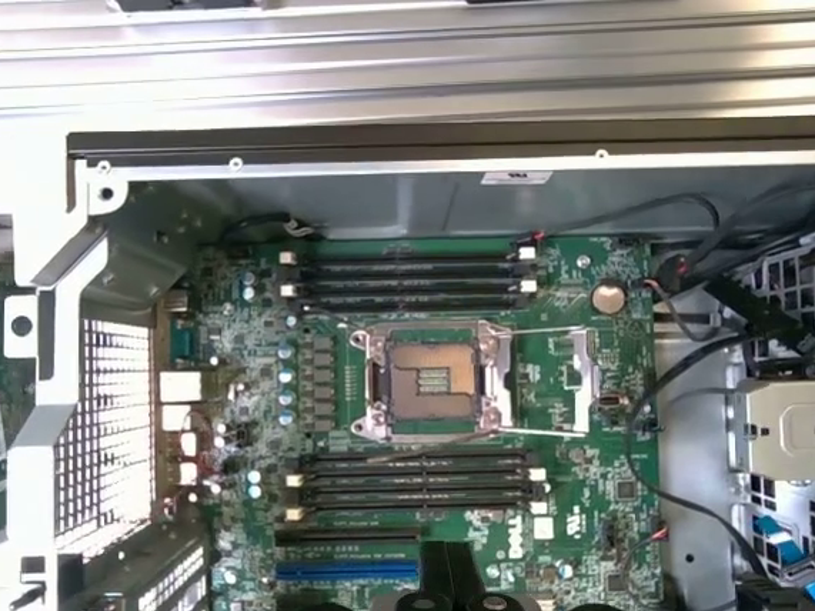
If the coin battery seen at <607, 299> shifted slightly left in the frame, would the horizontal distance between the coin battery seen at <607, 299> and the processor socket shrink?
yes
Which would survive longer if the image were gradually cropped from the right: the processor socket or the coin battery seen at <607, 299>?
the processor socket
